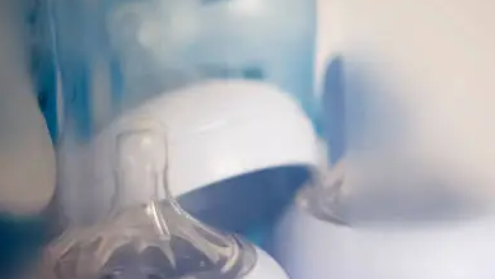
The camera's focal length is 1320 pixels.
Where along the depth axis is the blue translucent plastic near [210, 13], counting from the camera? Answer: 349 millimeters
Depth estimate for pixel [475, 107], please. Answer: 388 millimeters
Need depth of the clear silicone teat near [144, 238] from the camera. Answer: 350 millimeters
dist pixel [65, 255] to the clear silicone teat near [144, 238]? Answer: 21 millimeters
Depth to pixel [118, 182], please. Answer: 348 millimeters
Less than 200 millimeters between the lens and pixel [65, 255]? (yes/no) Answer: no
